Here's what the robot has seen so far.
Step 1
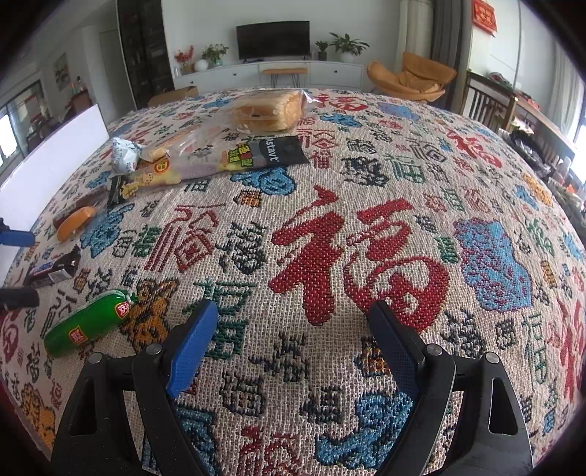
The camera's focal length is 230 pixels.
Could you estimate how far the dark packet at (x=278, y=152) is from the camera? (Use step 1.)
215 mm
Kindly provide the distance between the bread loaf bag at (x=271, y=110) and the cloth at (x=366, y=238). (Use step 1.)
189 mm
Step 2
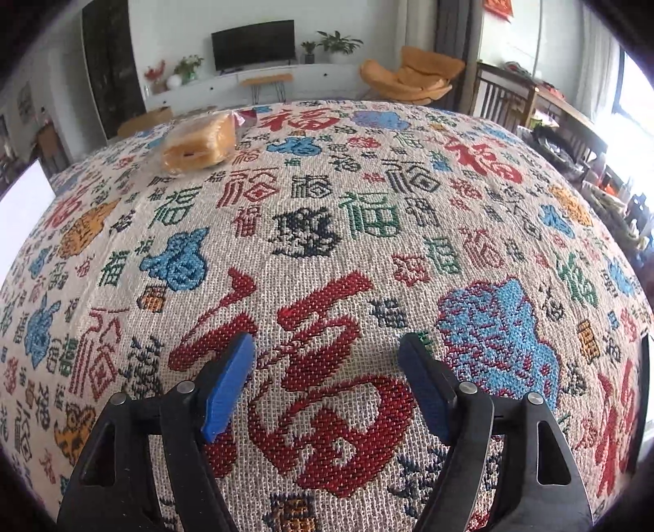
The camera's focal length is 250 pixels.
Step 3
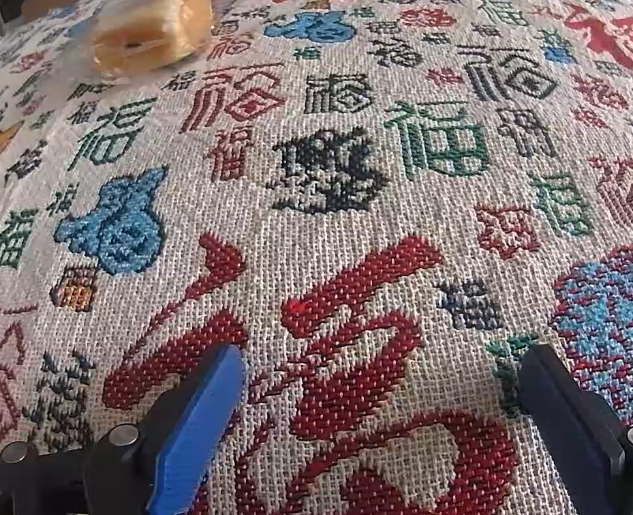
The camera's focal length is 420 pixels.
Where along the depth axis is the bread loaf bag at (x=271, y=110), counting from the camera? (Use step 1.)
235 mm
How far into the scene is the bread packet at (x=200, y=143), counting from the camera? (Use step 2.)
211 mm
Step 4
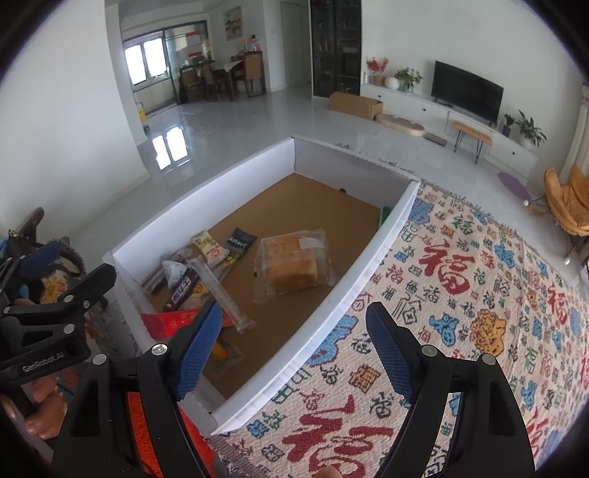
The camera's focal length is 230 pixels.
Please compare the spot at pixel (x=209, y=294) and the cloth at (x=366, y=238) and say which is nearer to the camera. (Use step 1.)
the spot at pixel (x=209, y=294)
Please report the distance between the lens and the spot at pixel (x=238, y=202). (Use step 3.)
169 mm
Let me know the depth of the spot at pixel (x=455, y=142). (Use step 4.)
1910 mm
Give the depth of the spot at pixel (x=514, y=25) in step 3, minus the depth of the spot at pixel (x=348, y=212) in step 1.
74 mm
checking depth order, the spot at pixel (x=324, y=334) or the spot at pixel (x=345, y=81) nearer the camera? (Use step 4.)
the spot at pixel (x=324, y=334)
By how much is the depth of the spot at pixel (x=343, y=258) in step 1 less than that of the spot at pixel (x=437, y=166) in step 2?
99 mm
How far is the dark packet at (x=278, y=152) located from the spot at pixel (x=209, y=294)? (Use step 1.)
153 mm
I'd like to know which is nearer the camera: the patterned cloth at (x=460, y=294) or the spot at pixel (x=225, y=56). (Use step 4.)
the patterned cloth at (x=460, y=294)
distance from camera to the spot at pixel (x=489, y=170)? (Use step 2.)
253 mm
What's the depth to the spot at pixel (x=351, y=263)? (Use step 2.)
159 mm
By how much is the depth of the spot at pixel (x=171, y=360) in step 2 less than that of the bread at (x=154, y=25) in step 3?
100 mm
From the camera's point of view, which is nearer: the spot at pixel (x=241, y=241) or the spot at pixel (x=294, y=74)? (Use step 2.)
the spot at pixel (x=241, y=241)
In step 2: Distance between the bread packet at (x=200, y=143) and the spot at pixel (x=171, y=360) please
206 mm
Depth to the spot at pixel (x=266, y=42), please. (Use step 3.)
251 mm
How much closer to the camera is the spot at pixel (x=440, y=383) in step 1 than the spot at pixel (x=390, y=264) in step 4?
311 mm
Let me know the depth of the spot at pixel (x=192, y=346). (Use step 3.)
133 mm
